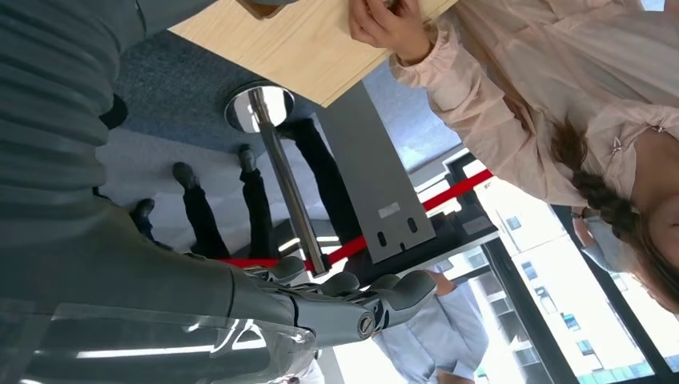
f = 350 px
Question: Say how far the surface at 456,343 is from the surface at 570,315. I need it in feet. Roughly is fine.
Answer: 7

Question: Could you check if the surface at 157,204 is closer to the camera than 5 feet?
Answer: no

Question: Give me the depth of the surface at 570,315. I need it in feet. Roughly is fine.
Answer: 9

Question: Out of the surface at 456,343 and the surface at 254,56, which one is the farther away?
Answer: surface at 456,343

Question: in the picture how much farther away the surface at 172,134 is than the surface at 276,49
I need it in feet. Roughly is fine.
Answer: 4

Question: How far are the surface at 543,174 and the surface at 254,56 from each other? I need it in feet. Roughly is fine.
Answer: 2

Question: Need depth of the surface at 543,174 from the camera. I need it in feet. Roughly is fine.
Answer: 2

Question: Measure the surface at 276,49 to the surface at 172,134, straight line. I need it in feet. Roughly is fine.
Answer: 5

